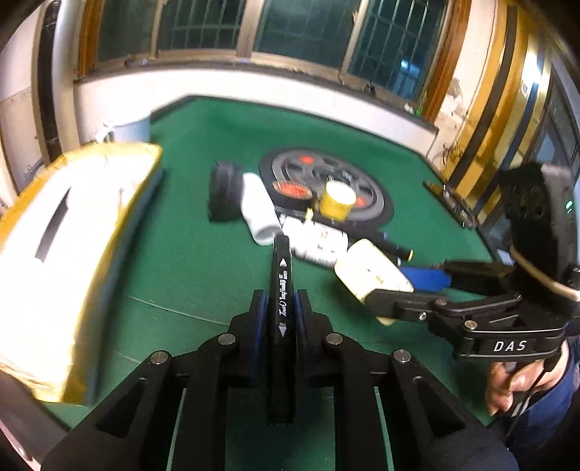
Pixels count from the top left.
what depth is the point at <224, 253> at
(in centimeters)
20.0 cm.

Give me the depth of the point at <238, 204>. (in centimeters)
21.3 cm.

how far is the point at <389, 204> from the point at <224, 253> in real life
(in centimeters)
27.7 cm.

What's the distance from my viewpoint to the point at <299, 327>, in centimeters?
9.7 cm.

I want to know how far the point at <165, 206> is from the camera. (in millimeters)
226 mm.

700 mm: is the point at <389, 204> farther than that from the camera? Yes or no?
No.

